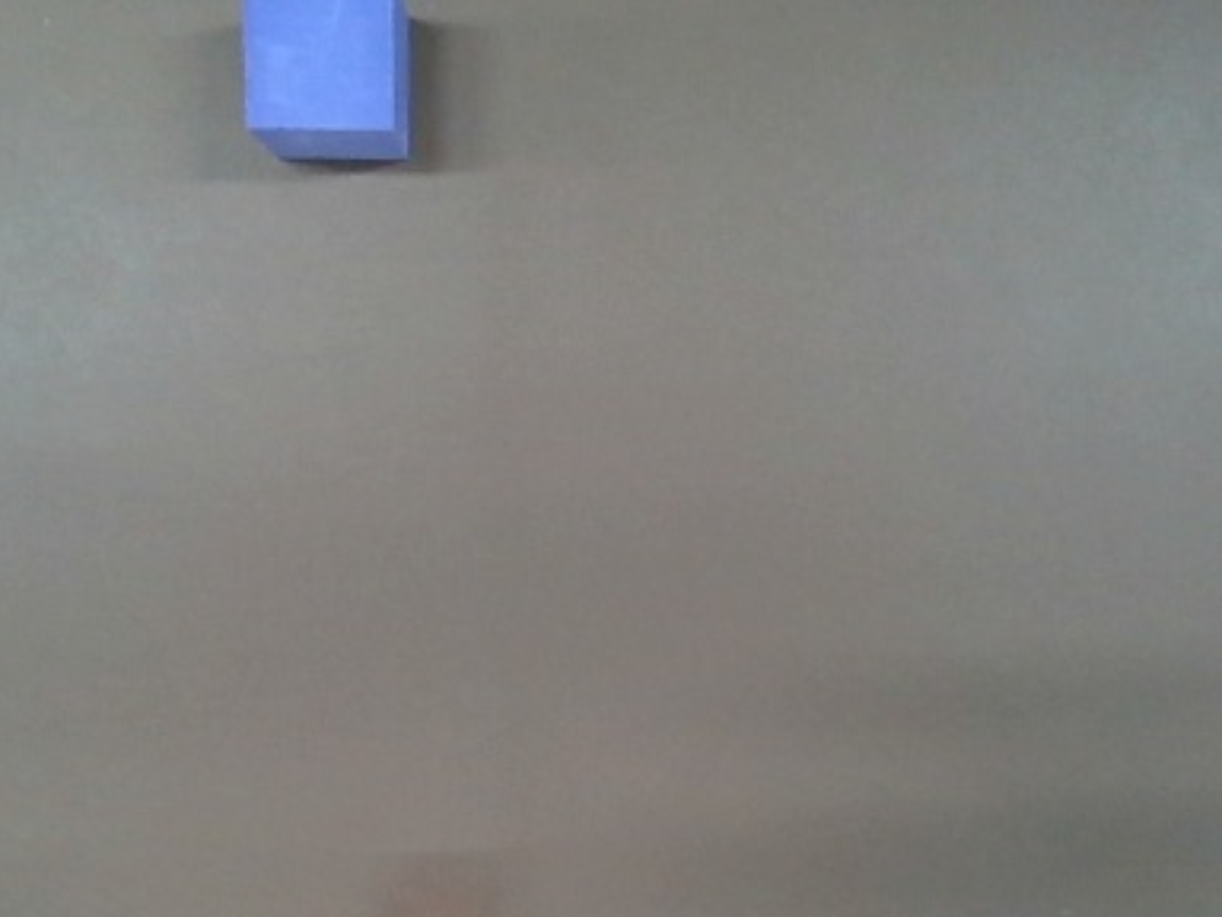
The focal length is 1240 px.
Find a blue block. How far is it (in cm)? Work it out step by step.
Pixel: (326, 30)
Endpoints: (246, 65), (408, 65)
Size in pixels = 408 - 246 = 162 px
True size ~ 6.5 cm
Depth = focal length * true size / size in pixels = 1240 * 6.5 / 162 = 49.8 cm
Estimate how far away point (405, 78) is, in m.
0.525
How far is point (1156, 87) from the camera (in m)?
0.532
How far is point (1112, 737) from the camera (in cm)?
58.5
